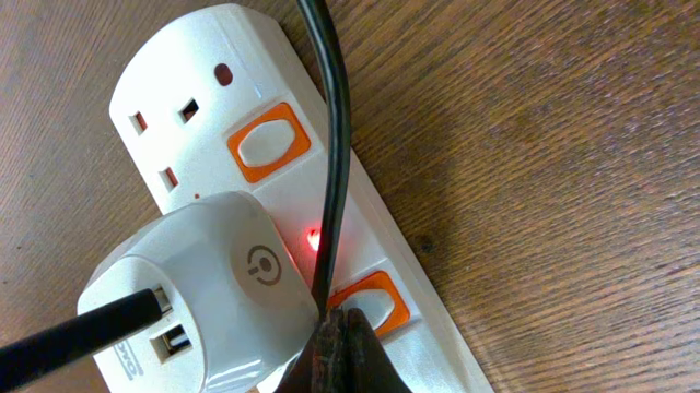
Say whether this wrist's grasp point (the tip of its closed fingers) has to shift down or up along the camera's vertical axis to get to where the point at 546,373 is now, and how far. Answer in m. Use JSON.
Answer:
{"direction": "down", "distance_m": 0.018}

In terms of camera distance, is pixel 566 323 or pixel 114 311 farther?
pixel 566 323

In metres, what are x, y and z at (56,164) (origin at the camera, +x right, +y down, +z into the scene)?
(-0.169, -0.018, 0.205)

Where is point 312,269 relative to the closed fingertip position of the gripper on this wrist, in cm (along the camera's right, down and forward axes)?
(-1.0, -1.4, 0.8)

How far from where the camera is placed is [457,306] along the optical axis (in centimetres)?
11.3

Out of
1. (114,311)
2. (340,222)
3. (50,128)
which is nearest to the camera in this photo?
(114,311)

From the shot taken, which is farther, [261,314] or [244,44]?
[244,44]

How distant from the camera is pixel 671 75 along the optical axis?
0.081 meters

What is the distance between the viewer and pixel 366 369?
0.202 feet

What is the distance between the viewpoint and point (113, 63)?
16.6 cm

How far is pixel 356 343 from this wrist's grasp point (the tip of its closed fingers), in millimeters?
23

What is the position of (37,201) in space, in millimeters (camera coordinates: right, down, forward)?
(-195, 4, 222)

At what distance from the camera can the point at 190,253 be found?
0.080 m

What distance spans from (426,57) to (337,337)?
0.263ft

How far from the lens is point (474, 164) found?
0.103 meters

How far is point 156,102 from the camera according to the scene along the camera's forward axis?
0.384 ft

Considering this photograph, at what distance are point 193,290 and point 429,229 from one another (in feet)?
0.229

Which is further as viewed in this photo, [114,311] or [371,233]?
[371,233]

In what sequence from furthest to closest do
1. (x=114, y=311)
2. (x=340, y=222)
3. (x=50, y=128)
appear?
1. (x=50, y=128)
2. (x=340, y=222)
3. (x=114, y=311)

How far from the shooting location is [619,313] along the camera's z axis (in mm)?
94

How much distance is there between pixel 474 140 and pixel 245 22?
0.074 meters

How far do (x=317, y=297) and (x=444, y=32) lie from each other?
0.082 m

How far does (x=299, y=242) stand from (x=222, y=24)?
0.223ft

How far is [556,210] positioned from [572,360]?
0.044 meters

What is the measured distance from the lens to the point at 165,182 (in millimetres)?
121

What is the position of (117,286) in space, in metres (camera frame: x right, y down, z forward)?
(-0.056, 0.022, 0.085)

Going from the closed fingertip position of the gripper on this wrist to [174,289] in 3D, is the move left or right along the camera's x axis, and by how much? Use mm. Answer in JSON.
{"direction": "left", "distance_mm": 38}
